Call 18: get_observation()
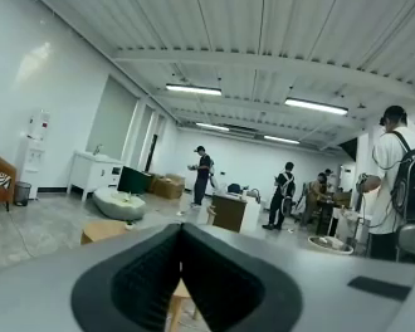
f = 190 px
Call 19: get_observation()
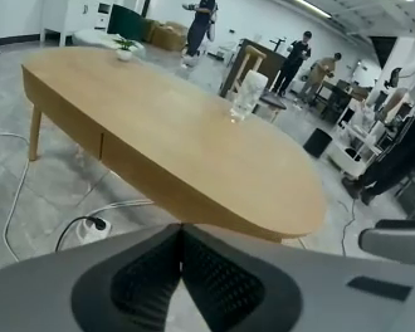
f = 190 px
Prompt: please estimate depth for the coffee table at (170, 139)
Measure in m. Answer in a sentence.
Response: The camera is separated from the coffee table at (170, 139) by 0.35 m.

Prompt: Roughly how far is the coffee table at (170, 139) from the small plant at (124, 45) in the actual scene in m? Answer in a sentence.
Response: The distance separating the coffee table at (170, 139) and the small plant at (124, 45) is roughly 0.50 m.

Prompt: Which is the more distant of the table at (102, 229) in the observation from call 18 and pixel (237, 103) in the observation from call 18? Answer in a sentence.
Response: Looking at the table at (102, 229) in the observation from call 18 and pixel (237, 103) in the observation from call 18, the one further back is pixel (237, 103) in the observation from call 18.

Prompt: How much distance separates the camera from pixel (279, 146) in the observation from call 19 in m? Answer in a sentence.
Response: The camera sees pixel (279, 146) in the observation from call 19 at a depth of 0.55 m.

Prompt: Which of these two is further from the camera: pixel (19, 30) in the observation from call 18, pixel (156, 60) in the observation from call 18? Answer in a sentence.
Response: Measured from the camera, the farther of pixel (19, 30) in the observation from call 18 and pixel (156, 60) in the observation from call 18 is pixel (156, 60) in the observation from call 18.

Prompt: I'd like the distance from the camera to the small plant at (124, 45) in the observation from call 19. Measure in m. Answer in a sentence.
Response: From where the picture was taken, the small plant at (124, 45) in the observation from call 19 is about 0.56 m away.

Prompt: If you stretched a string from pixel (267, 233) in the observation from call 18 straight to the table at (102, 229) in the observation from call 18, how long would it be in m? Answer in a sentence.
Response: A straight line from pixel (267, 233) in the observation from call 18 to the table at (102, 229) in the observation from call 18 would be 3.61 m long.

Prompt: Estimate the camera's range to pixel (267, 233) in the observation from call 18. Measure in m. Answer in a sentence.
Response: Pixel (267, 233) in the observation from call 18 is at a depth of 4.07 m.

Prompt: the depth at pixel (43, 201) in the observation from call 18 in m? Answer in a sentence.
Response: The camera sees pixel (43, 201) in the observation from call 18 at a depth of 2.12 m.

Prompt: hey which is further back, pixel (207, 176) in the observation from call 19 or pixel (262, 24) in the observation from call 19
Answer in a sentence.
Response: Checking pixel (207, 176) in the observation from call 19 against pixel (262, 24) in the observation from call 19, the farther from the camera turns out to be pixel (262, 24) in the observation from call 19.

